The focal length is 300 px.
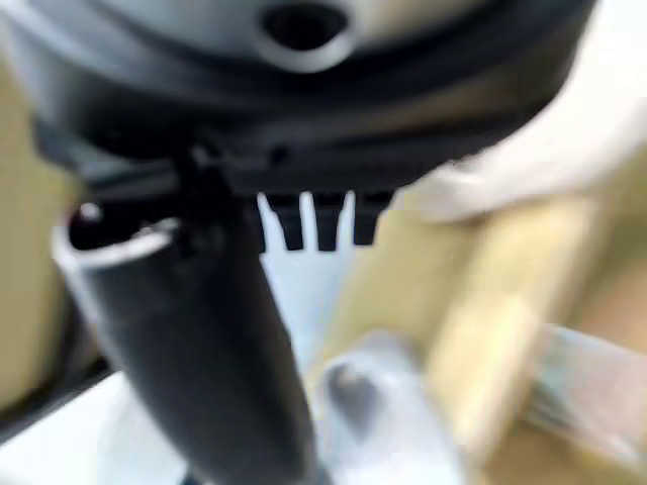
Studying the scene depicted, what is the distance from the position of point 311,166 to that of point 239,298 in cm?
3.4

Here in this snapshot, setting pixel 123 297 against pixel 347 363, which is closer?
pixel 123 297

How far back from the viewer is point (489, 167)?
0.725 ft

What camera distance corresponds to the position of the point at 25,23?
3.9 cm

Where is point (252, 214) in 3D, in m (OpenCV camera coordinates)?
(-0.017, -0.009, 0.076)

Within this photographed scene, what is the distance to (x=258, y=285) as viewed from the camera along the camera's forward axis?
0.075 metres

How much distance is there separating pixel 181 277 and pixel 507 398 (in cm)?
21.3

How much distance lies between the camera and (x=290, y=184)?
2.61 inches

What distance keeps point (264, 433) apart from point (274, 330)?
30mm

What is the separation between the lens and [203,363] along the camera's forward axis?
0.232 feet

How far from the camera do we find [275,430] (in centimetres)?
8.5

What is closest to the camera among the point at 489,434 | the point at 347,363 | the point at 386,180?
the point at 386,180

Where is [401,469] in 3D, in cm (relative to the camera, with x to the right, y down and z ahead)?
(6.0, 16.3, 22.7)

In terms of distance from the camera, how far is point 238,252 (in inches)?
2.75

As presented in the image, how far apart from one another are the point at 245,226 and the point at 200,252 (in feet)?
0.039

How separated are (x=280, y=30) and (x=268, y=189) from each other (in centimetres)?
3.0

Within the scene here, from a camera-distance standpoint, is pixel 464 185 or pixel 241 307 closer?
pixel 241 307

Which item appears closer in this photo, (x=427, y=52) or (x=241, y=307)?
(x=427, y=52)

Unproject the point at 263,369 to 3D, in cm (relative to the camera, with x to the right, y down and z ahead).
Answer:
(-1.5, 3.0, 7.8)

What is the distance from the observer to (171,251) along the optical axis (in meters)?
0.061

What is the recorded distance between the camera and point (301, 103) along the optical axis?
0.164 ft

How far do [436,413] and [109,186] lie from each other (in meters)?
0.249

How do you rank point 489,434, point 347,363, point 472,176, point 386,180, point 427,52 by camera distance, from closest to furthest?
1. point 427,52
2. point 386,180
3. point 489,434
4. point 472,176
5. point 347,363
